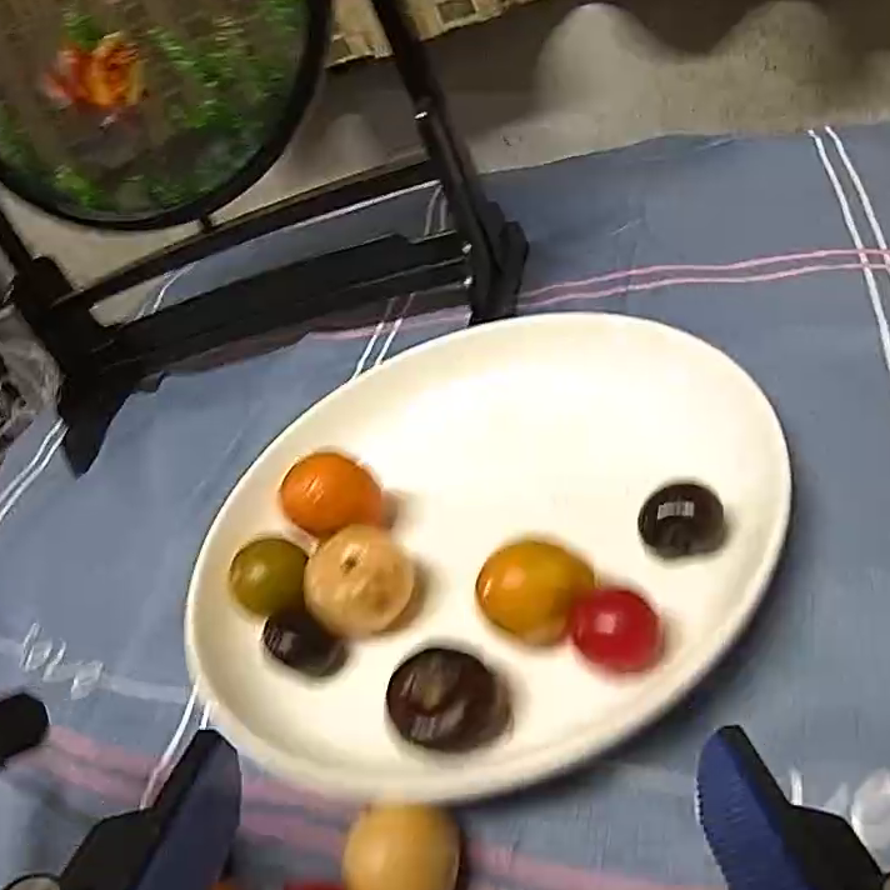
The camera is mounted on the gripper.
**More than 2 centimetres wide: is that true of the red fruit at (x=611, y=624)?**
Yep.

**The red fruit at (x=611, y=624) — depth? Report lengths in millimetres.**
244 millimetres.

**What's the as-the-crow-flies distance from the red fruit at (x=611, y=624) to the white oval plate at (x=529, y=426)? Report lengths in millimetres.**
144 millimetres.

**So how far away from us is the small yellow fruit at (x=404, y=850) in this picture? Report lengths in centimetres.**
21.6 centimetres.

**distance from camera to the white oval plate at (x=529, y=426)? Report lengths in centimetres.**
36.2 centimetres.

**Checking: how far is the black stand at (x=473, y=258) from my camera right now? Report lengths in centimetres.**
41.4 centimetres.

